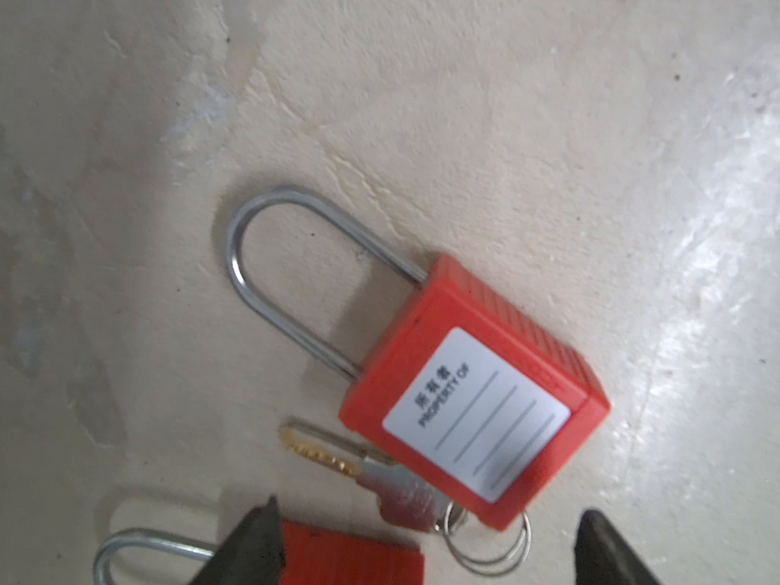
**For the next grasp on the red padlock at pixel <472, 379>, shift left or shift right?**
Right

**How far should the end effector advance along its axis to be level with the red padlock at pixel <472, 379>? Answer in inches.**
0.8 inches

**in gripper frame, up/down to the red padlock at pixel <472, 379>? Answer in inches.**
Up by 0.7 inches

